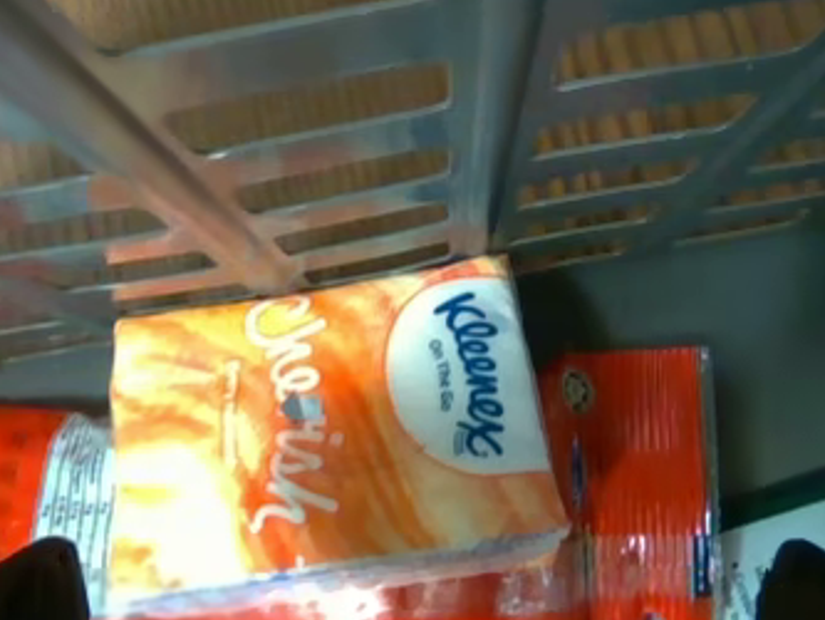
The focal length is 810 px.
### If you average the pixel positions of the orange Kleenex tissue pack and the red packet at (632, 576), is the result to the right or left of the red packet at (632, 576)?
Options: right | left
left

### Turn the image a quarter turn anticlockwise: which of the red packet at (632, 576) or the orange Kleenex tissue pack is then nearer the right-hand edge?
Options: the orange Kleenex tissue pack | the red packet
the red packet

### If a detector's box for the red packet at (632, 576) landed squarely on the orange Kleenex tissue pack, is the box displaced to the right or left of where it belongs?
Options: left | right
left

